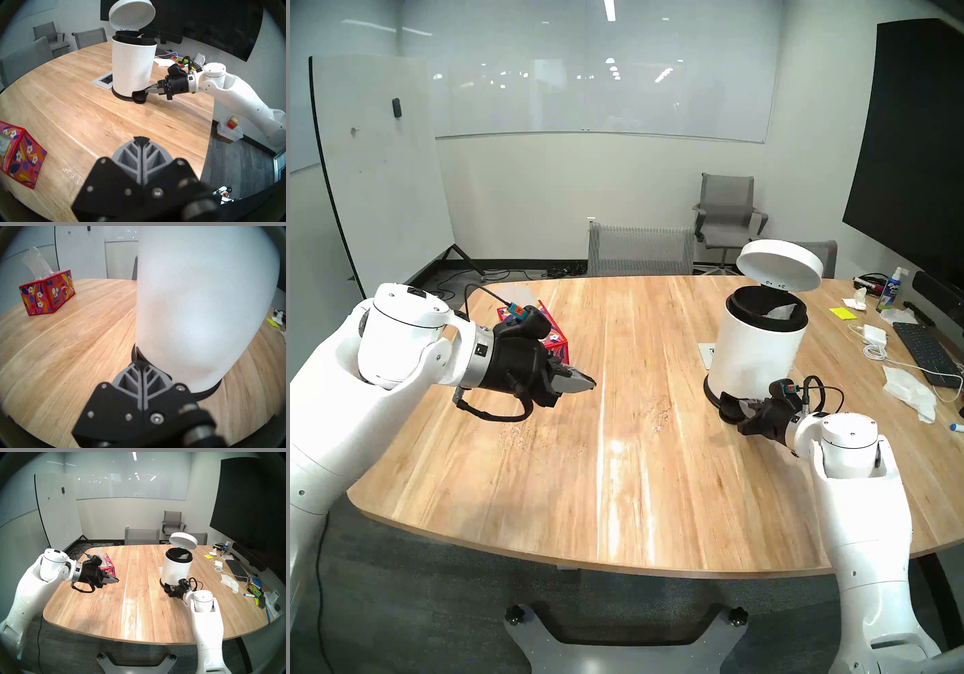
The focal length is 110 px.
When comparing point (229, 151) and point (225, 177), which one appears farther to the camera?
point (229, 151)

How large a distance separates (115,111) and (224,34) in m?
1.072

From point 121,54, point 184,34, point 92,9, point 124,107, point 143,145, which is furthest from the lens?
point 92,9

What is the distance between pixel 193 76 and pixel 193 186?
0.375 meters

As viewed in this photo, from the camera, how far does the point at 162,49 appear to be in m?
1.208

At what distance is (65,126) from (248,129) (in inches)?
76.88

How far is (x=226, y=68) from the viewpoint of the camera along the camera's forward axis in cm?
99.5

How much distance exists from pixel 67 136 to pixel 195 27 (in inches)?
46.73

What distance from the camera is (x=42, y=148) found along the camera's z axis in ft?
0.829

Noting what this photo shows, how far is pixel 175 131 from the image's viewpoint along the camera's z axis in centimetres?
40.3

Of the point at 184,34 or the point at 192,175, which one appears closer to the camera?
the point at 192,175

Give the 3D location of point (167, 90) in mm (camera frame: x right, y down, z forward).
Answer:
(92, -73, 398)

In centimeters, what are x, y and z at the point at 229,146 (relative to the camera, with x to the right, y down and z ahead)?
(116.0, 47.7, 127.7)

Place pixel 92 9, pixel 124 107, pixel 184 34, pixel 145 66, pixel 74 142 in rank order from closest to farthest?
pixel 74 142 → pixel 145 66 → pixel 124 107 → pixel 184 34 → pixel 92 9

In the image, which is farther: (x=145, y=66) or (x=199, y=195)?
(x=145, y=66)

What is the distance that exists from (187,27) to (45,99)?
1.166 m

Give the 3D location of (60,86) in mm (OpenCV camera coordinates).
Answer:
(-408, -116, 488)

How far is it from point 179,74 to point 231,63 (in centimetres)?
101.8

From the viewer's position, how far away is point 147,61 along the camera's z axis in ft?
1.270

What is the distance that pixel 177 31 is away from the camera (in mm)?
920

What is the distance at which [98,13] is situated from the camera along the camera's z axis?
1234 mm

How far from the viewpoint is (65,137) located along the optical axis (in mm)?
322

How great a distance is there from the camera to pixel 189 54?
43.66 inches
